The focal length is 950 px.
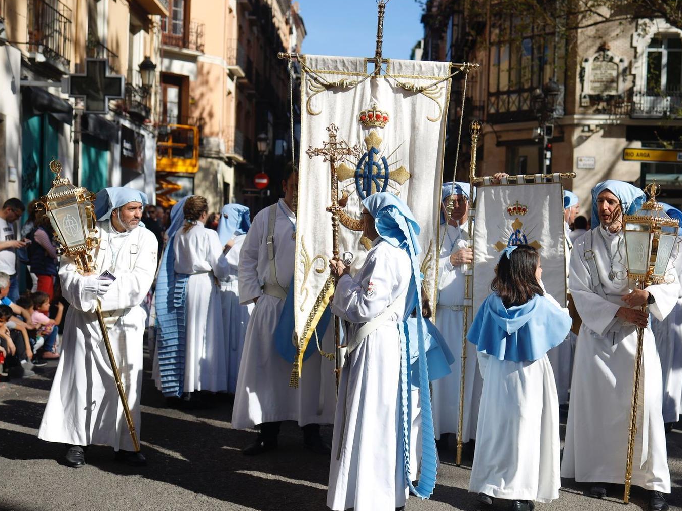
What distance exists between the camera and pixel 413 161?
714 cm

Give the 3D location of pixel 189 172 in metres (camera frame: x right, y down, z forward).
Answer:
(-5.42, -2.96, 34.27)

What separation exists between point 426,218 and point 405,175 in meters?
0.35

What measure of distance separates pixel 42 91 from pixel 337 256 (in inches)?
550

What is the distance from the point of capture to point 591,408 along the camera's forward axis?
6293 mm

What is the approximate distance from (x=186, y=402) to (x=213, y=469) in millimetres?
2729

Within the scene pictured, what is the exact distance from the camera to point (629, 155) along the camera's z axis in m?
25.7

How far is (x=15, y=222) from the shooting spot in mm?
12050

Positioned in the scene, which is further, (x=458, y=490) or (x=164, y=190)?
(x=164, y=190)

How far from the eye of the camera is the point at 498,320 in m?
5.85

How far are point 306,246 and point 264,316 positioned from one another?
82cm

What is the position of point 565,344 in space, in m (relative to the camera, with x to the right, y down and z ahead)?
(2.02, 0.80, 8.54)

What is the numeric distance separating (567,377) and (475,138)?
2.82m

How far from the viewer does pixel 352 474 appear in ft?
17.6

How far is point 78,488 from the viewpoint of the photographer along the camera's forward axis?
19.7 feet

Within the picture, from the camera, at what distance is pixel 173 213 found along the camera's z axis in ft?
33.2

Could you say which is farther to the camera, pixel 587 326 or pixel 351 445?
pixel 587 326

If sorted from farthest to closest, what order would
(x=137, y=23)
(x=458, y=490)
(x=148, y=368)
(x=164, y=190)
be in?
(x=164, y=190)
(x=137, y=23)
(x=148, y=368)
(x=458, y=490)

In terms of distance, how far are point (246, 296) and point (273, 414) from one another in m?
1.01

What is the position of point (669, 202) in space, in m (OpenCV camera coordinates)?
(10.52, -1.71, 30.37)

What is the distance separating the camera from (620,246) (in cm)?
639

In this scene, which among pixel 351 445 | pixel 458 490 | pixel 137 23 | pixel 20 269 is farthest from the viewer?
pixel 137 23

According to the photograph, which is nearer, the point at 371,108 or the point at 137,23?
the point at 371,108
